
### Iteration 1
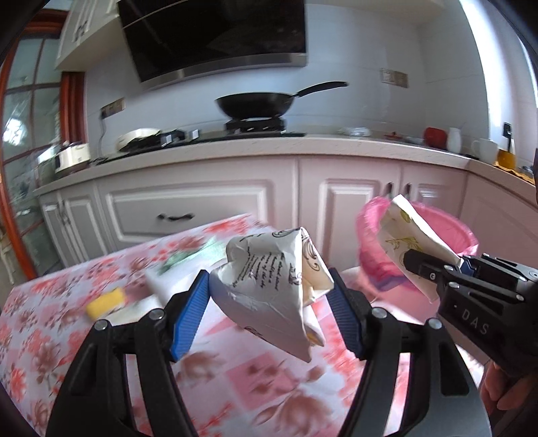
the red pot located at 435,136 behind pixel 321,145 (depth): 20.5 cm
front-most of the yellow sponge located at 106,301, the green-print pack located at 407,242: the green-print pack
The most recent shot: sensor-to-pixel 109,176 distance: 54.9 cm
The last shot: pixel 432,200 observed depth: 49.0 cm

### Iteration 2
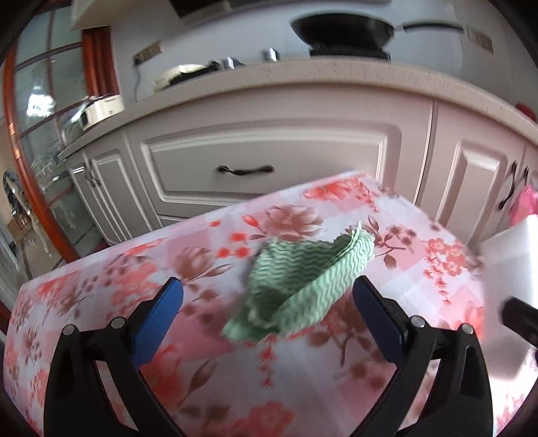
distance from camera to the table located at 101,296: 17.9 cm
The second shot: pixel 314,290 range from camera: 12.8 cm
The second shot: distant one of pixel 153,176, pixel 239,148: pixel 153,176
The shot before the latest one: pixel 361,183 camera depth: 50.5 cm
